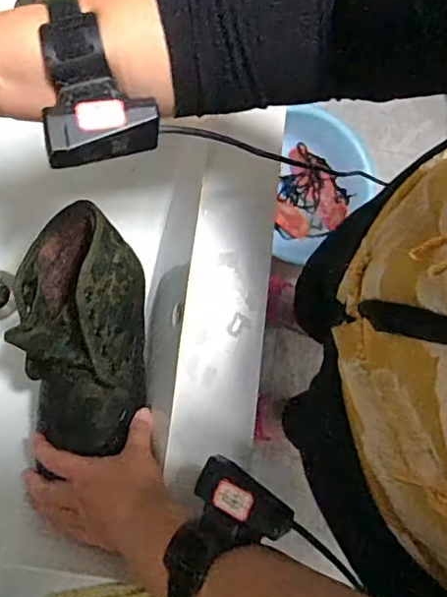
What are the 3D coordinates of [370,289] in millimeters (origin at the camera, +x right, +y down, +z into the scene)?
(93, -10, 384)

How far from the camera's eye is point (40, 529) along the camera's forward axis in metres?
0.526

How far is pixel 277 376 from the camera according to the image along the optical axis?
135.0cm

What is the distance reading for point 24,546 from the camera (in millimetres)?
509

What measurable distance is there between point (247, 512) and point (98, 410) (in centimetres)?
18.9

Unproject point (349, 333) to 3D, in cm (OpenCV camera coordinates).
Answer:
(8.5, 2.0, 41.8)

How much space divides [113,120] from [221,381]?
0.293 meters

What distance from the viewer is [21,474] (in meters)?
0.563

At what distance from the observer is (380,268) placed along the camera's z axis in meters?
0.375

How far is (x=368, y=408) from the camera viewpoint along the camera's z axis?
405 millimetres

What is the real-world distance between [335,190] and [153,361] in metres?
0.877

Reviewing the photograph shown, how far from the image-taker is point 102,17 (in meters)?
0.307

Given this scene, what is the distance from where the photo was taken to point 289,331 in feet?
4.464

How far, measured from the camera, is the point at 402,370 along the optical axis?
33.8cm

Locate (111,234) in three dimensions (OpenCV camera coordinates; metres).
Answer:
(-0.116, -0.068, 0.549)

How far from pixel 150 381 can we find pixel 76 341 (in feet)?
0.355
